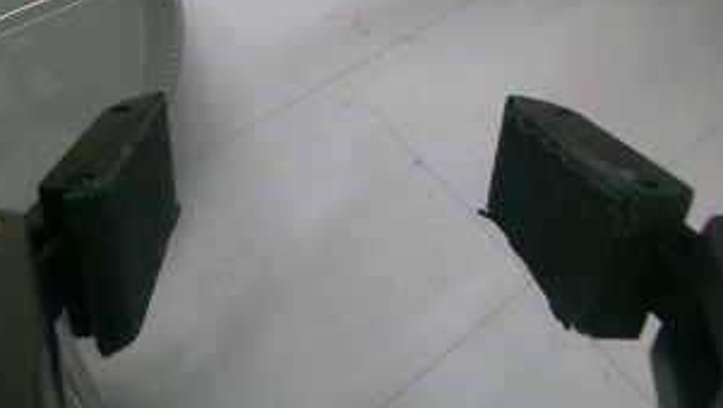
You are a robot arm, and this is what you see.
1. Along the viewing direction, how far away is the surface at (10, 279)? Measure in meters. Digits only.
0.062
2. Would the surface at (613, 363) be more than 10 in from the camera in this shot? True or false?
False
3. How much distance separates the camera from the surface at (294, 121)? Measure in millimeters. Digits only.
175
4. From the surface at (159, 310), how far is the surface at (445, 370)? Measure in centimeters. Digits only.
8.1
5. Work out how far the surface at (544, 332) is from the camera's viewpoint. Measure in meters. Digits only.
0.153
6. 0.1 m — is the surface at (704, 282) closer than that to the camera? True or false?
True
